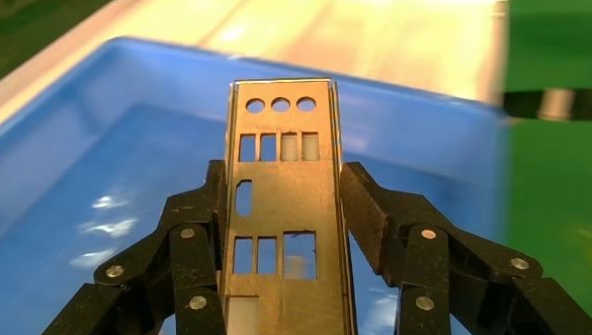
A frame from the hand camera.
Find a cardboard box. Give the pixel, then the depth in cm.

No cardboard box visible.

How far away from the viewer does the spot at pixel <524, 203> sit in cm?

68.6

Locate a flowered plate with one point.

Not visible.

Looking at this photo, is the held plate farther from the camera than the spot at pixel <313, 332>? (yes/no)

Yes.

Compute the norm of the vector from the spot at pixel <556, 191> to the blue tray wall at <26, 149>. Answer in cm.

70.8

